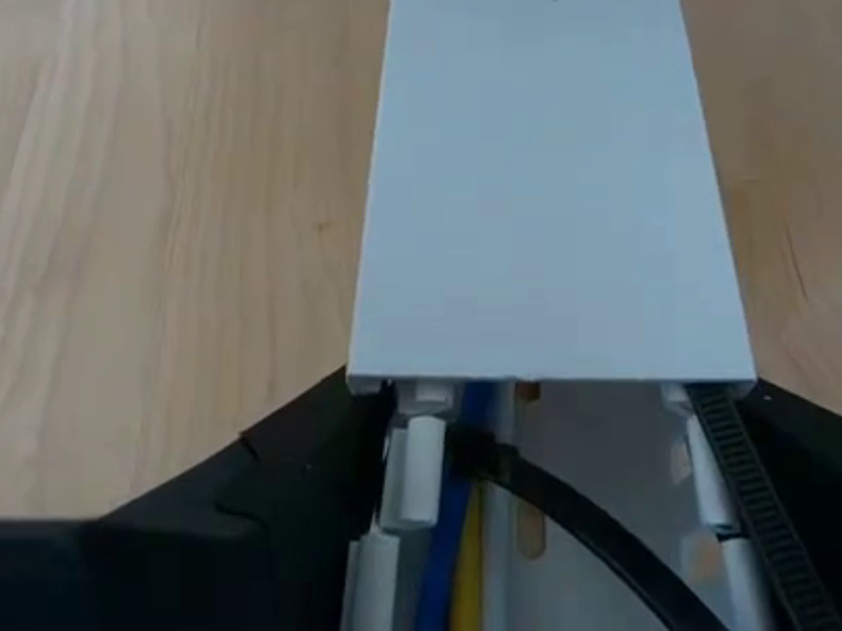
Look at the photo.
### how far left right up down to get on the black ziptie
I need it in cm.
Right by 0.7 centimetres / down by 1.7 centimetres.

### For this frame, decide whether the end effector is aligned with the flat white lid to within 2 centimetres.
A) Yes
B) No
B

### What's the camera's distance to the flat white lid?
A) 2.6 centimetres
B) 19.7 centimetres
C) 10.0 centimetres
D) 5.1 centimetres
C

